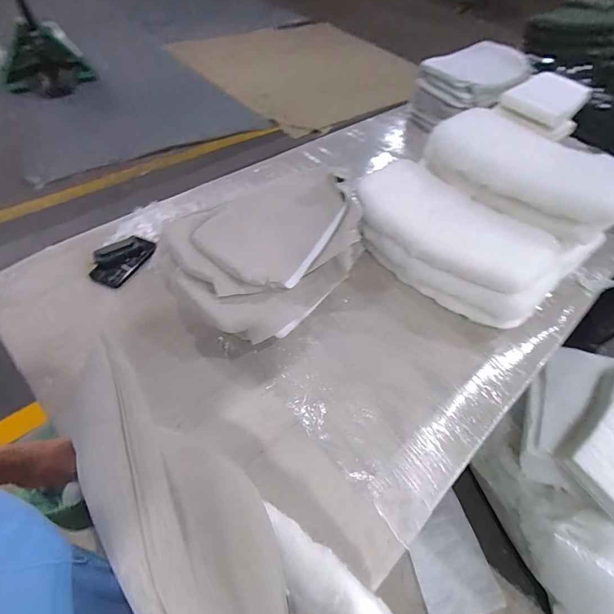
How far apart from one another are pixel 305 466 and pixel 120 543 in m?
0.447

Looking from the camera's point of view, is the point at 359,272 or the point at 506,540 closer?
the point at 359,272

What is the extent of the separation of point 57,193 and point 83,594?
7.967 feet

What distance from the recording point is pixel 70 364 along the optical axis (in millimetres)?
711

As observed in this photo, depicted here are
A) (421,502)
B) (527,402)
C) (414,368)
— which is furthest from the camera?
(527,402)

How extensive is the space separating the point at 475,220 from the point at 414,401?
0.432 meters

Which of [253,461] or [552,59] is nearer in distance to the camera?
[253,461]

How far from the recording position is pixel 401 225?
2.816ft

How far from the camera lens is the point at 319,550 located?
382mm

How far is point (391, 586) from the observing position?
1.137 m

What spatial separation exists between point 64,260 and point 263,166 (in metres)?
0.660

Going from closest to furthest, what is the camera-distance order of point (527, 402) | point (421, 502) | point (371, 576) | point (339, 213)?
1. point (371, 576)
2. point (421, 502)
3. point (339, 213)
4. point (527, 402)

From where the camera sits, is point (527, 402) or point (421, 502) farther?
point (527, 402)

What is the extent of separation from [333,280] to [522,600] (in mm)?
1209

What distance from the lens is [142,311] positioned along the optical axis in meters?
0.783

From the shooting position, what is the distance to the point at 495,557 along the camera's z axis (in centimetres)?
120.0

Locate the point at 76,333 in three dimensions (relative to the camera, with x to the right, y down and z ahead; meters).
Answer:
(-0.469, 0.056, 0.743)

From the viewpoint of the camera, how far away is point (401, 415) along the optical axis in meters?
0.703

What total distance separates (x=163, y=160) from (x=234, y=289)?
2.169m

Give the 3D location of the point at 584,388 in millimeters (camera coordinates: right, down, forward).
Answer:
(869, 259, 1126)

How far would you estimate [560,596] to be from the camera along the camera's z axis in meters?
1.019

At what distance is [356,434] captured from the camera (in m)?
0.670

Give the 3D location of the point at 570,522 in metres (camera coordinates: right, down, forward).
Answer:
(0.754, 0.620, 1.008)
